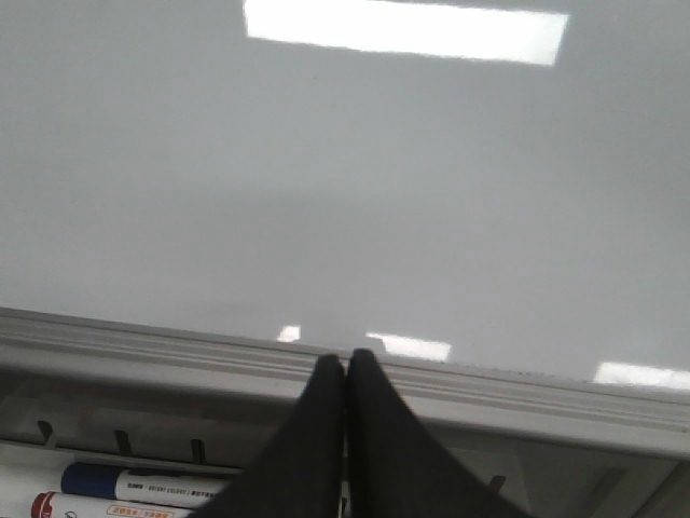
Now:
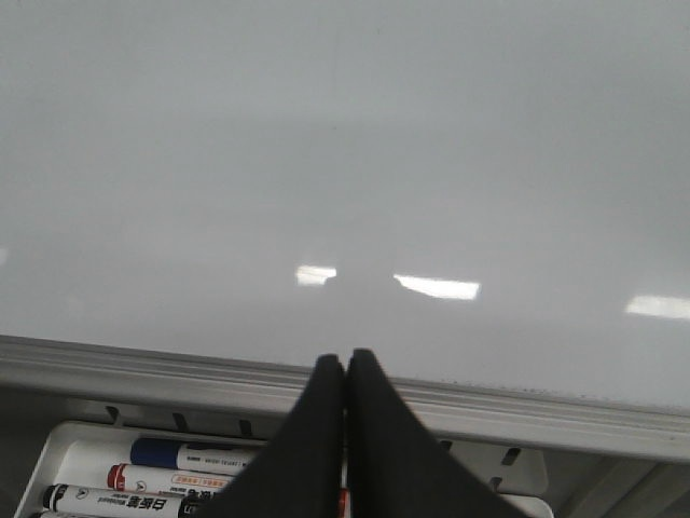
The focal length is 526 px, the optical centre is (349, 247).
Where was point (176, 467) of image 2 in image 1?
[114, 497]
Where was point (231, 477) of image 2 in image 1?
[177, 508]
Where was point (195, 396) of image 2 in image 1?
[138, 375]
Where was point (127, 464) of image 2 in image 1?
[56, 492]
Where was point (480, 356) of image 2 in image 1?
[469, 338]
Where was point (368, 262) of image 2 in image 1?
[346, 232]
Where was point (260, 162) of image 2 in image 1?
[230, 118]
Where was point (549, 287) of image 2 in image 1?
[543, 265]
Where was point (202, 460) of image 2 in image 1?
[145, 487]
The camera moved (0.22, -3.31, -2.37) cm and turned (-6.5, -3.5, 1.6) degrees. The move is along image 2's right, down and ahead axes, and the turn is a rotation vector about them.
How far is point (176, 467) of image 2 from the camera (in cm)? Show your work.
Same point in image 1: (114, 497)
Lens distortion: small
Without the rotation = (114, 497) rotated by (6.5, 3.5, -1.6) degrees = (167, 428)
Parallax in y = 428 - 467 = -39 px
Pixels from centre = 428 - 247 = 181 px
Depth = (focal length × move down - pixels from centre × move ahead) / parallax = (526 × (-3.31) - 181 × (-2.37)) / (-39) = (-1741.06 - (-428.97)) / (-39) = -1312.09 / (-39) = 33.6 cm
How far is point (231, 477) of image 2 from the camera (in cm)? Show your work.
Same point in image 1: (177, 508)
Lens distortion: small
Without the rotation = (177, 508) rotated by (6.5, 3.5, -1.6) degrees = (225, 438)
Parallax in y = 438 - 477 = -39 px
Pixels from centre = 438 - 247 = 191 px
Depth = (focal length × move down - pixels from centre × move ahead) / parallax = (526 × (-3.31) - 191 × (-2.37)) / (-39) = (-1741.06 - (-452.67)) / (-39) = -1288.39 / (-39) = 33.0 cm
